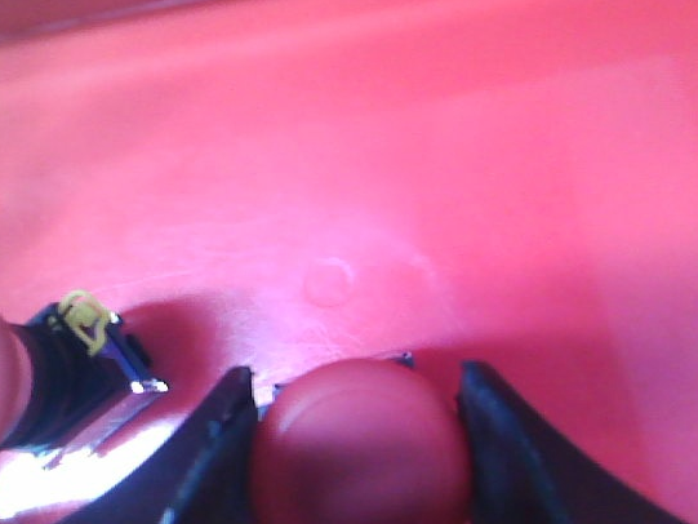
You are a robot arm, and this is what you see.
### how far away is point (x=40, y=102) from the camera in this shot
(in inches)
8.6

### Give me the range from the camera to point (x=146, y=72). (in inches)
8.5

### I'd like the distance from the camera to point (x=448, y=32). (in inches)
8.2

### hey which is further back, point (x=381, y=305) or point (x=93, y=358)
point (x=381, y=305)

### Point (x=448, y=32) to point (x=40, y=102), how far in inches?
5.5

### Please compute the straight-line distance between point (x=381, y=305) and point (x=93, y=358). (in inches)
3.2

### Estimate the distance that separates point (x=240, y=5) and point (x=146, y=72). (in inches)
1.6

